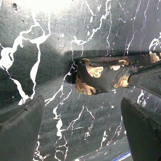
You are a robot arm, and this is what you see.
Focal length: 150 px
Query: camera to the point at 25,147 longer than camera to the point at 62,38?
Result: No.
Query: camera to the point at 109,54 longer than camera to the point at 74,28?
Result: Yes.
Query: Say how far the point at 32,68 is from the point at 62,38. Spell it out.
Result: Four centimetres.
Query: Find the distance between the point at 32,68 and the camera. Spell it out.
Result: Fifteen centimetres.
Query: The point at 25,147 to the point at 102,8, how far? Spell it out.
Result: Fifteen centimetres.
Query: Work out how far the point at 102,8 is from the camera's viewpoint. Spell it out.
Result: Sixteen centimetres.
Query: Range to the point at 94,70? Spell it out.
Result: Fifteen centimetres.
